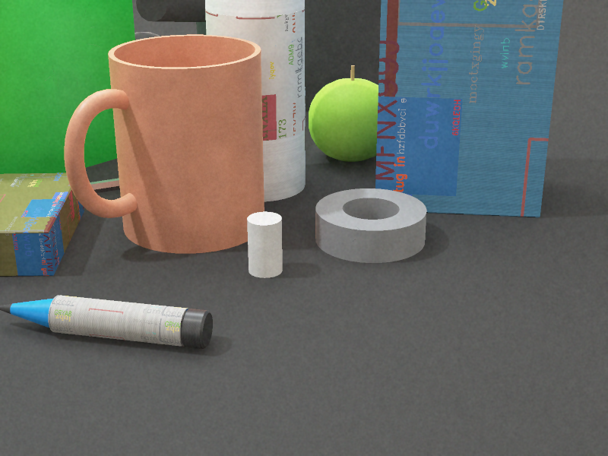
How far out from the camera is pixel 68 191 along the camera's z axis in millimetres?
524

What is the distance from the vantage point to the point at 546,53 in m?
0.514

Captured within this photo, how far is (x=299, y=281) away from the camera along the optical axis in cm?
47.8

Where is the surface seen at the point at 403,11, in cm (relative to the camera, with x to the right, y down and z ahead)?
(5.6, -12.1, 51.4)

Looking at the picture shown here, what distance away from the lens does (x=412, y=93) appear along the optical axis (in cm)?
53.2

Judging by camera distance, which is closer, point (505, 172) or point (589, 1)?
point (505, 172)

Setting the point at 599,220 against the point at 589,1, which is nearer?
the point at 599,220

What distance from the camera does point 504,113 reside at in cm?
53.1

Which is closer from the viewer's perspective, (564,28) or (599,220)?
(599,220)

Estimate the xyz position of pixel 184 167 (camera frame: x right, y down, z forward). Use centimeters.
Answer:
(-6.3, -3.2, 48.9)

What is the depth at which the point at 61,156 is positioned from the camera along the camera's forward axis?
62.1 centimetres

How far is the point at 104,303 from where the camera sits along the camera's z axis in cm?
42.0

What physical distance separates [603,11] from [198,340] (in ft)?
3.023

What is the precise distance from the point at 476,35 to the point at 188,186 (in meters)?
0.180

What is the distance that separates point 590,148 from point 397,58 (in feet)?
0.710

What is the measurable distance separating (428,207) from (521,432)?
220 mm

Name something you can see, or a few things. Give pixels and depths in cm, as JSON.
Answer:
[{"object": "marker", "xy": [118, 320], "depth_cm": 41.5}]

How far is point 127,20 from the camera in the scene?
0.629m
